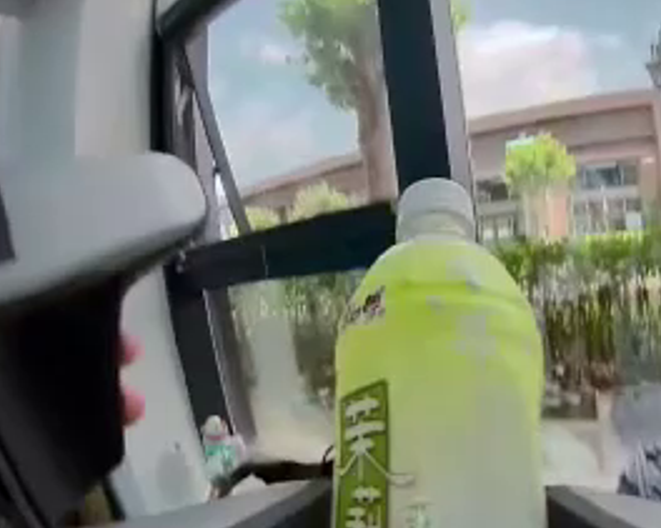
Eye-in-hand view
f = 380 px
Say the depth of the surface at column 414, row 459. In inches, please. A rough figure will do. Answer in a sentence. The surface at column 414, row 459 sits 3 in from the camera.
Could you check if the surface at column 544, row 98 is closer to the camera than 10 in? No
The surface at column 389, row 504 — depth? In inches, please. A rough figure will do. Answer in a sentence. The camera is separated from the surface at column 389, row 504 by 3 in.
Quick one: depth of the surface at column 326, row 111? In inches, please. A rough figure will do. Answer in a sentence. The distance between the camera and the surface at column 326, row 111 comes out to 34 in.
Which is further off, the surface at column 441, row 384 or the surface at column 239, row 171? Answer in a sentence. Between the surface at column 441, row 384 and the surface at column 239, row 171, the one lying at greater depth is the surface at column 239, row 171.
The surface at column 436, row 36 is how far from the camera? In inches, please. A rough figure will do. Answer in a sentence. Relative to the camera, the surface at column 436, row 36 sits at a depth of 23 in.
